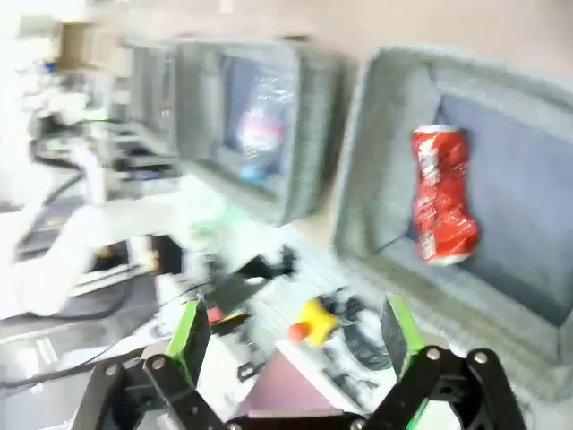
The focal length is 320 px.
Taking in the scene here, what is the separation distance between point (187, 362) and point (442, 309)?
0.248m

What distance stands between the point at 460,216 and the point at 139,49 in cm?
81.2

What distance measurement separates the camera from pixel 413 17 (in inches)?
10.95

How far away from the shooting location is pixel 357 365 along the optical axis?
0.593 metres

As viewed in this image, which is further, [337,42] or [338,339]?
[338,339]

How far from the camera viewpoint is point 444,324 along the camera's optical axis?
0.820 feet

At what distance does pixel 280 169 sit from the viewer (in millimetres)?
475

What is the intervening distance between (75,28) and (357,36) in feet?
9.755

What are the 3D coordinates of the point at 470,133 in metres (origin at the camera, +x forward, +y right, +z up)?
(0.260, 0.170, 0.081)

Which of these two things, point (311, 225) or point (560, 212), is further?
point (311, 225)

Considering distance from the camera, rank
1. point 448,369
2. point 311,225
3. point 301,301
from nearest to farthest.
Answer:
point 448,369 → point 311,225 → point 301,301

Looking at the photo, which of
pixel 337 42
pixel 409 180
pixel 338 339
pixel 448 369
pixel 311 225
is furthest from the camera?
pixel 338 339

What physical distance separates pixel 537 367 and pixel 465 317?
8.9cm

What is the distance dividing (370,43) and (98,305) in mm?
3531

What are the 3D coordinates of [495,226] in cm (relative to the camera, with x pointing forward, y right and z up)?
(25.9, 19.4, -0.4)

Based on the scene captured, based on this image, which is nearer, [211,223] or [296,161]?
[296,161]

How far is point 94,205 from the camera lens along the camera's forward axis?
2.408ft

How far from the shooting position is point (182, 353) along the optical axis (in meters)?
0.099

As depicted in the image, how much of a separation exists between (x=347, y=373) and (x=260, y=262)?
11.90 inches

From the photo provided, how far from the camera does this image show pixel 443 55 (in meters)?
0.191

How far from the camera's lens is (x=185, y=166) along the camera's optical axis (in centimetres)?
54.8

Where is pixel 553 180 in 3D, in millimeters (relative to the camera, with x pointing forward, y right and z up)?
(208, 227, 35)

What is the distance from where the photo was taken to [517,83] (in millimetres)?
194
